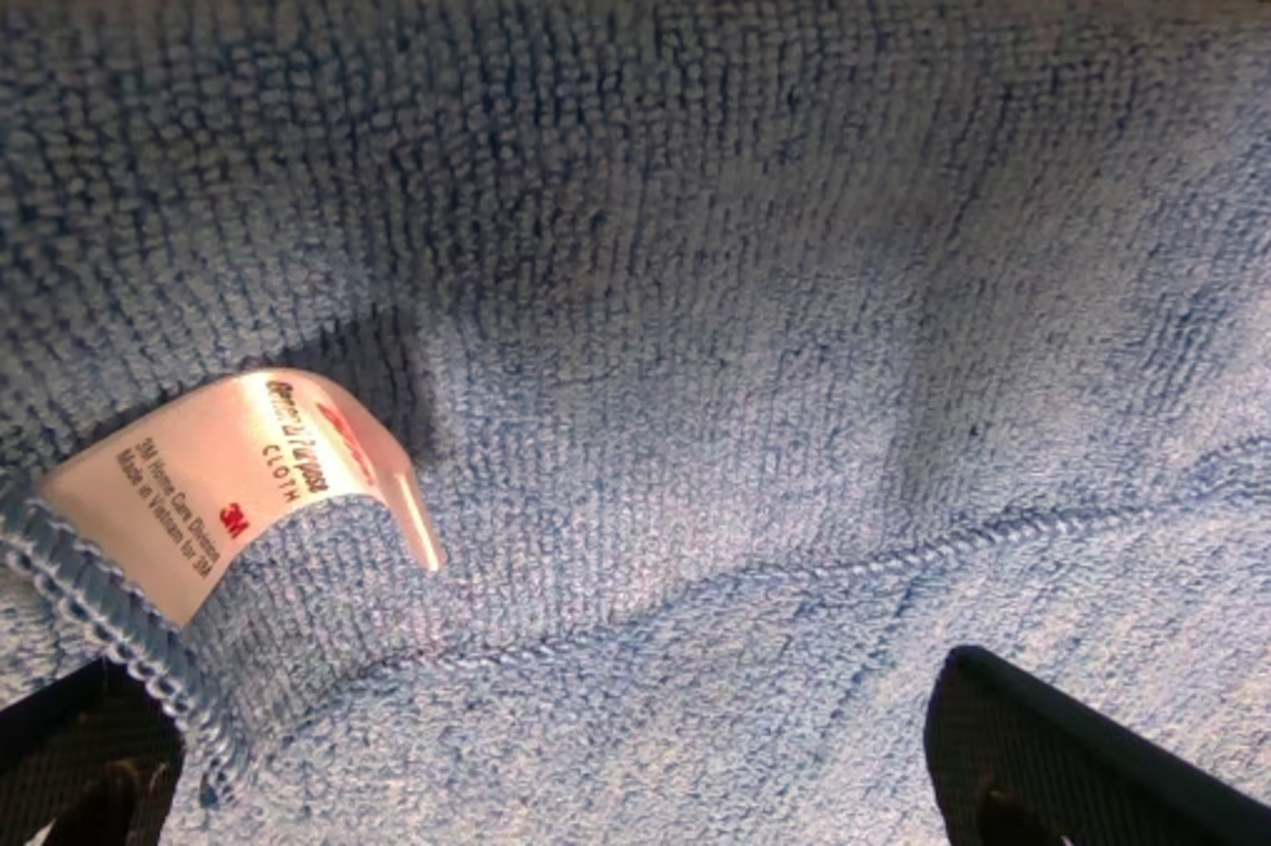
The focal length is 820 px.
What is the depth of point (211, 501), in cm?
8.0
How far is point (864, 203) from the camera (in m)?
0.08
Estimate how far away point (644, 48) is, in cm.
6.5
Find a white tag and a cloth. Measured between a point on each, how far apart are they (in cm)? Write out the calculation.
White tag: at (268, 444), depth ≈ 7.9 cm
Cloth: at (806, 271), depth ≈ 8.7 cm
Difference across the image ≈ 5.8 cm
Depth difference = 8.7 - 7.9 = 0.8 cm
Total distance = √(difference across the image² + depth difference²) = √(5.8² + 0.8²) = 5.9 cm
